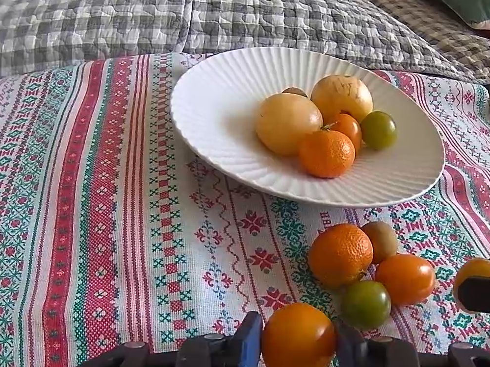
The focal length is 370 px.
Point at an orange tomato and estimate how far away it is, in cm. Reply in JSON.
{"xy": [405, 275], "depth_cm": 20.0}
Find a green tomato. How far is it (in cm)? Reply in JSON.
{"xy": [367, 299], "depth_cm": 18.8}
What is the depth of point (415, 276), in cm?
20.1
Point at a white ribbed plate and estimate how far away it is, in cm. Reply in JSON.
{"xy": [214, 105], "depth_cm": 26.0}
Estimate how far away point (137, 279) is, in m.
0.183
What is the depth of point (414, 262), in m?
0.204
